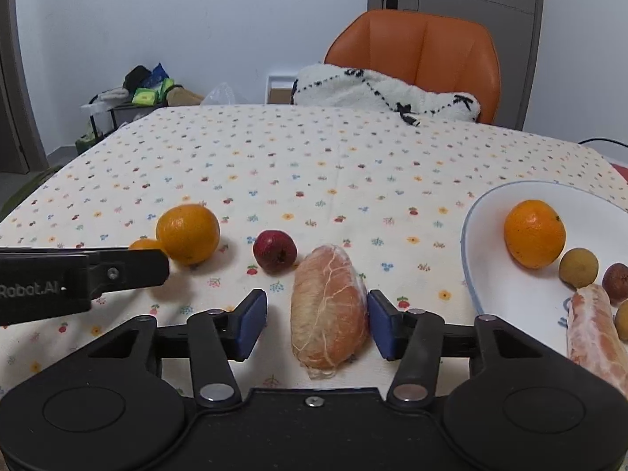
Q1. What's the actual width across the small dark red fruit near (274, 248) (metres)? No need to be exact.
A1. It measures about 0.02 m.

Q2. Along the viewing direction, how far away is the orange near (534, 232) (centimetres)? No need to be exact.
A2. 16 cm from the camera.

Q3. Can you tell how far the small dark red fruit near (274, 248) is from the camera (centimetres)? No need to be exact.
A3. It's roughly 18 cm from the lens.

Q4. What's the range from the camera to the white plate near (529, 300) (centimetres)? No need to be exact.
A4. Maybe 16 cm.

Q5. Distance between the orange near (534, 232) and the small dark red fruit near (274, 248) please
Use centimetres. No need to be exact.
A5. I'd say 15 cm.

